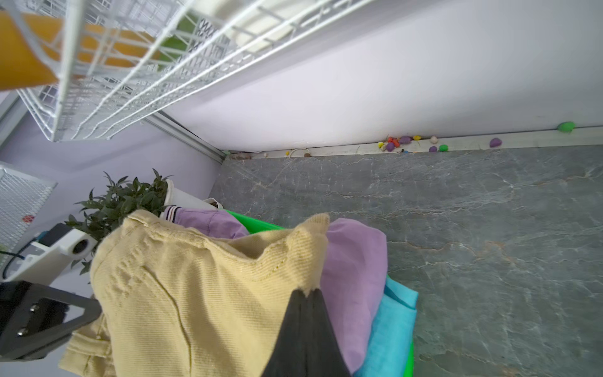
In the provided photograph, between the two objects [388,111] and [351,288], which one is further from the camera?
[388,111]

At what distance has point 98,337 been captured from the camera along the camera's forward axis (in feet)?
0.756

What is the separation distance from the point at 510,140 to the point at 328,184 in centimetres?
23.2

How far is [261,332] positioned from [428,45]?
25.1 centimetres

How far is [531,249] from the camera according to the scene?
0.198m

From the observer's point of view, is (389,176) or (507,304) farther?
(389,176)

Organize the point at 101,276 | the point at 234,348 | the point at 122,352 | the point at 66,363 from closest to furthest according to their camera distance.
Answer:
the point at 234,348
the point at 122,352
the point at 101,276
the point at 66,363

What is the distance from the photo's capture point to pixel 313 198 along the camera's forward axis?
37.5 cm

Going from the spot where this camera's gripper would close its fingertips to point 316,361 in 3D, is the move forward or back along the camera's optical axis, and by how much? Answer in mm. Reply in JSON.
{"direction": "back", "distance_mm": 36}

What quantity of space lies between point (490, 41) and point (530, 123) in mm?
110

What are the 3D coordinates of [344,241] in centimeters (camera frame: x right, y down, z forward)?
(3.1, 3.6, 14.6)

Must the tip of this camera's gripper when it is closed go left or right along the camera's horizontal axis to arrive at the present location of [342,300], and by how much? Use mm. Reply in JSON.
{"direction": "right", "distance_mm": 25}

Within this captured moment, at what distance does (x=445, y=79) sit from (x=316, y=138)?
0.701 feet

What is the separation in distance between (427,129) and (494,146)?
0.072 meters

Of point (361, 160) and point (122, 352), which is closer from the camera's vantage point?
point (122, 352)

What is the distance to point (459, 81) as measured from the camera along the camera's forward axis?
0.698ft

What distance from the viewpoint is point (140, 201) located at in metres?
0.373

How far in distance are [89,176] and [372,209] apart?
0.587m

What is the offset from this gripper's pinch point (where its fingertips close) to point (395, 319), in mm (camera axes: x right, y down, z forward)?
(62, 31, 44)

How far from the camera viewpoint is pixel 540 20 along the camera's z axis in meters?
0.152

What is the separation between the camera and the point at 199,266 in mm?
162

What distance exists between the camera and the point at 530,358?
0.175m

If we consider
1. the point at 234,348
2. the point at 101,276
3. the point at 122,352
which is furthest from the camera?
the point at 101,276

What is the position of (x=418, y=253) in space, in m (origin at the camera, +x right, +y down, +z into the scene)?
(0.140, 0.074, 0.251)

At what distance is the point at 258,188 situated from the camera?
481 mm

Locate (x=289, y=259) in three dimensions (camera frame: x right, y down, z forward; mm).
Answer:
(-5, 33, 101)

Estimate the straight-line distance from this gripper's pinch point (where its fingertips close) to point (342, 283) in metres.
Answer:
0.044
